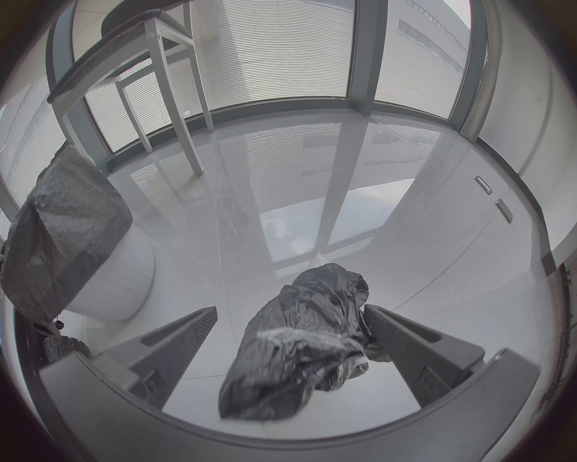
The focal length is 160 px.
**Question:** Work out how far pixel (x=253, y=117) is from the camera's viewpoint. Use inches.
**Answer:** ~25.4 in

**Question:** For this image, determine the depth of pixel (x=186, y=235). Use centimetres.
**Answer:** ~27.1 cm

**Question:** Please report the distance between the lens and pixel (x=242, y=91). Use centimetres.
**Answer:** ~59.6 cm

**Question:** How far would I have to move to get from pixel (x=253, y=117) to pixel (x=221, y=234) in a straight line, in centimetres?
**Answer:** ~67.4 cm

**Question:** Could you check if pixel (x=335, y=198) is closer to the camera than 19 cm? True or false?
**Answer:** false

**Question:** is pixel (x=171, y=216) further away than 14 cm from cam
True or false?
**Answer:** true

